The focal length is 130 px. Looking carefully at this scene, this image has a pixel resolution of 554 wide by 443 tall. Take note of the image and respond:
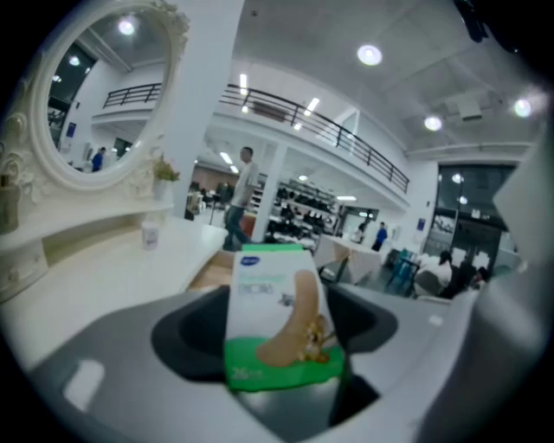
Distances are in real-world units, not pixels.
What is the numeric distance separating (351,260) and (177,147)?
75.50 inches

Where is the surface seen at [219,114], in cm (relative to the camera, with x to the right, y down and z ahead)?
(-126.4, -235.9, 222.0)

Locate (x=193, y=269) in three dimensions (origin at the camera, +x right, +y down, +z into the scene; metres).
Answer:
(-0.237, 0.132, 0.320)

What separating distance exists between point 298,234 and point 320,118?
127.67 inches

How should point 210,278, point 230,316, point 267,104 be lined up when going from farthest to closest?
point 267,104 > point 210,278 > point 230,316

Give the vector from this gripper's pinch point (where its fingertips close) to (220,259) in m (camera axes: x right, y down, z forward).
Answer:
(-0.283, 0.121, 0.475)

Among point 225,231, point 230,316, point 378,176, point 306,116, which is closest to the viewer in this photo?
point 230,316

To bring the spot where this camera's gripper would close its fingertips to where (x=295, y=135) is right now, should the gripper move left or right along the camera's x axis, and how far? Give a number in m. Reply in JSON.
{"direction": "right", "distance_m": 0.392}

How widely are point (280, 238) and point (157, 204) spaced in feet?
9.446

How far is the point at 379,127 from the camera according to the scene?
3.260 metres

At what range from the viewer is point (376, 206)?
15.932 ft

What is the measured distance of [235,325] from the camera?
71mm

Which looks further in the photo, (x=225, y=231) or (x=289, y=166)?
(x=289, y=166)

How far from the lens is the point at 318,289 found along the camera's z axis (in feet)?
0.292

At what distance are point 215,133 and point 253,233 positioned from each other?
277.4 centimetres

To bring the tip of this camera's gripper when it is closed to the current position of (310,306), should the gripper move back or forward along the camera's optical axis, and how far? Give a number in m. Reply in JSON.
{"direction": "back", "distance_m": 0.031}

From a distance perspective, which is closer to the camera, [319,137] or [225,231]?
[225,231]

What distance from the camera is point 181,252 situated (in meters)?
0.369

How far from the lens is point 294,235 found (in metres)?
3.254

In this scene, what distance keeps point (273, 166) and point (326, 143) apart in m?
1.465

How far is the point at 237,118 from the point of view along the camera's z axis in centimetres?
233.2

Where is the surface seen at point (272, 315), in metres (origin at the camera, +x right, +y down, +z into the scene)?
(-0.004, 0.061, 0.075)

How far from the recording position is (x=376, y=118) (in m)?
2.939

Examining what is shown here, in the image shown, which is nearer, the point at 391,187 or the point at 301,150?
the point at 301,150

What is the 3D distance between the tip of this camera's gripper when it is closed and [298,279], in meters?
0.019

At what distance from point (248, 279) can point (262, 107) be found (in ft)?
12.159

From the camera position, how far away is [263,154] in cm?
375.2
